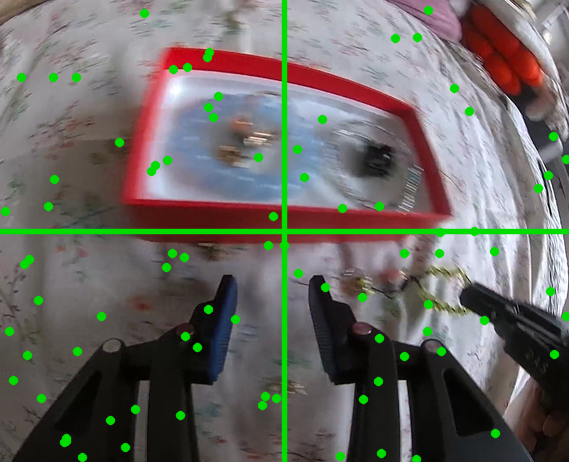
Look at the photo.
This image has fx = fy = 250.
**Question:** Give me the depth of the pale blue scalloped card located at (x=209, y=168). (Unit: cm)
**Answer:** 10.3cm

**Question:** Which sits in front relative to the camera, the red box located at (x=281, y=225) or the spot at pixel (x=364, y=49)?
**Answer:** the red box located at (x=281, y=225)

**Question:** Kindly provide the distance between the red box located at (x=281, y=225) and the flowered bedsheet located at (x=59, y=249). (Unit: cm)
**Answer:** 12.3cm

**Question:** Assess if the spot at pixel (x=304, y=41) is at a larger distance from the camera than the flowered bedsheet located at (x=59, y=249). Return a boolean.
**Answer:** true

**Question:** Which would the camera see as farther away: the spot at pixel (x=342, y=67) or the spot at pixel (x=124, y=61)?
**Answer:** the spot at pixel (x=342, y=67)

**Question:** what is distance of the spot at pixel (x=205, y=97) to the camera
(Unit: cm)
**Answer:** 11.2cm

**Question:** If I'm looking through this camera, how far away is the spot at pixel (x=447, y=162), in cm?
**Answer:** 24.2cm

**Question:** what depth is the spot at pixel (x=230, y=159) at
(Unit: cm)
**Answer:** 10.9cm

